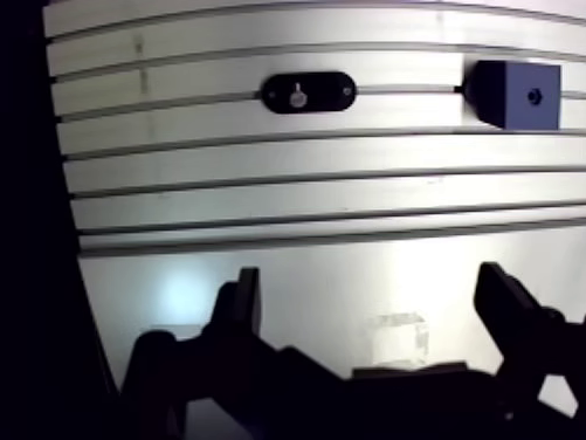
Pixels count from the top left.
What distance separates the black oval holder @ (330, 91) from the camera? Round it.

I'd estimate 0.48 meters.

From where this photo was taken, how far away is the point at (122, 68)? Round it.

That's 0.48 meters.

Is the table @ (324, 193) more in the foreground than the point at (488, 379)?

no

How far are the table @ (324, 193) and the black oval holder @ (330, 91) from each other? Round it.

It's about 0.12 meters.

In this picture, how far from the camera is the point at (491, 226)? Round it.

It's roughly 0.55 meters from the lens.

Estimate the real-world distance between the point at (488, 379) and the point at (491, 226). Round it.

~0.50 meters

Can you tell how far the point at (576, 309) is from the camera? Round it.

Roughly 0.59 meters from the viewpoint.

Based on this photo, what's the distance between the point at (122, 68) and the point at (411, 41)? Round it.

My estimate is 0.33 meters.

